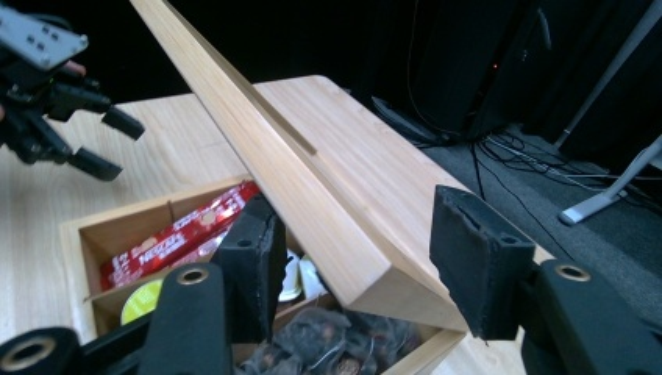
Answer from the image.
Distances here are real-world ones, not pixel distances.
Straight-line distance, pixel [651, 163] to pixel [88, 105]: 77.6 inches.
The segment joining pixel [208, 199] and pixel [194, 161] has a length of 6.3 inches.
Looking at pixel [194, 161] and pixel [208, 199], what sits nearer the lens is pixel [208, 199].
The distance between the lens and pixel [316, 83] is 26.5 inches.
